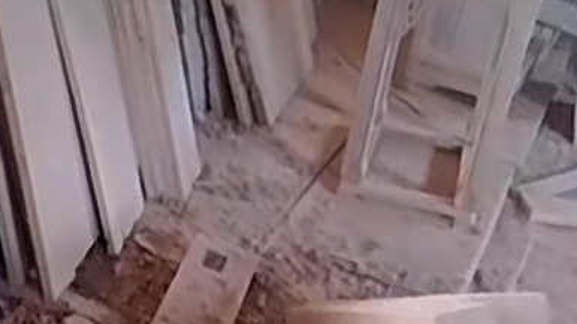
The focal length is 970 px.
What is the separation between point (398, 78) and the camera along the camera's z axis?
2.584 m

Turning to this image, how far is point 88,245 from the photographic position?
196.6cm

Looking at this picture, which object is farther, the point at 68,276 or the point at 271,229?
the point at 271,229

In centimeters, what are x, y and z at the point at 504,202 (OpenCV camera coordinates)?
(54.0, 10.2, 247.2)

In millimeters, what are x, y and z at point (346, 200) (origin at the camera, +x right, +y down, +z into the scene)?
(135, 92, 2295)

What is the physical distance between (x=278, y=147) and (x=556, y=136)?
78.3cm

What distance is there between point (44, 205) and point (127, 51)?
38.0 cm

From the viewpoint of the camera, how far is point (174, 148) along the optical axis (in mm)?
2211

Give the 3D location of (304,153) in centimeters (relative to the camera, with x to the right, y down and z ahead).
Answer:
(3.9, -2.3, 245.0)

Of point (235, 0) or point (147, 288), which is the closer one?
point (147, 288)

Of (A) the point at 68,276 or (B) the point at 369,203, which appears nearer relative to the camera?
(A) the point at 68,276

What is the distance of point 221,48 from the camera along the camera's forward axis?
7.857 feet

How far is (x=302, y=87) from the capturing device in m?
2.611

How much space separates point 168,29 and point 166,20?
0.96 inches

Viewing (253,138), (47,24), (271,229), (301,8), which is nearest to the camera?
(47,24)

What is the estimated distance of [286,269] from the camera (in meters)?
2.089

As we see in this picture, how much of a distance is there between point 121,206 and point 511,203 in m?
1.016

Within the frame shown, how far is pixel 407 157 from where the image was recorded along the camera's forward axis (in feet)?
8.100

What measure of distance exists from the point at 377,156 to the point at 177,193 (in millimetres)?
537

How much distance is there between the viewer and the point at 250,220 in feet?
7.354

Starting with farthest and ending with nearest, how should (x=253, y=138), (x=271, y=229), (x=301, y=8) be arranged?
1. (x=301, y=8)
2. (x=253, y=138)
3. (x=271, y=229)

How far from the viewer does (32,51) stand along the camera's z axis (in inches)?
68.42

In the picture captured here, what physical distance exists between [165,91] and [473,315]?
1017 millimetres
